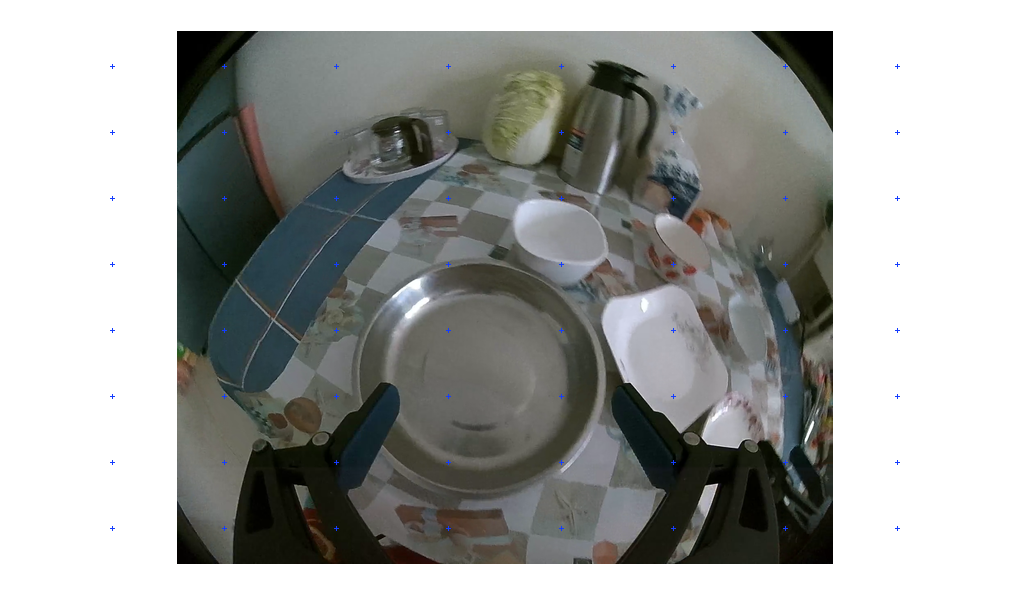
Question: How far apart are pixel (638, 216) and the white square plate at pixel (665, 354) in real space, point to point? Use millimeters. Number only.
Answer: 294

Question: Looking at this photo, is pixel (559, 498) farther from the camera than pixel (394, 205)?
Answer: No

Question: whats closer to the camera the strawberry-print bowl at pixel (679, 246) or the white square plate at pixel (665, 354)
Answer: white square plate

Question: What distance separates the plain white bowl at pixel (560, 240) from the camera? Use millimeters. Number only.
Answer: 340

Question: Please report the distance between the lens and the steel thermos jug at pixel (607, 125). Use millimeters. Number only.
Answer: 325

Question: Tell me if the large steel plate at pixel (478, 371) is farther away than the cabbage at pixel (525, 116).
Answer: No

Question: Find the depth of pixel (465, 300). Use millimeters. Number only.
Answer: 286

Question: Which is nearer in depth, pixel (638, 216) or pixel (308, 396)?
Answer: pixel (308, 396)

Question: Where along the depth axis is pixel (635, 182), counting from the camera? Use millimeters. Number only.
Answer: 423

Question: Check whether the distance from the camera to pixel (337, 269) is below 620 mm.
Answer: Yes

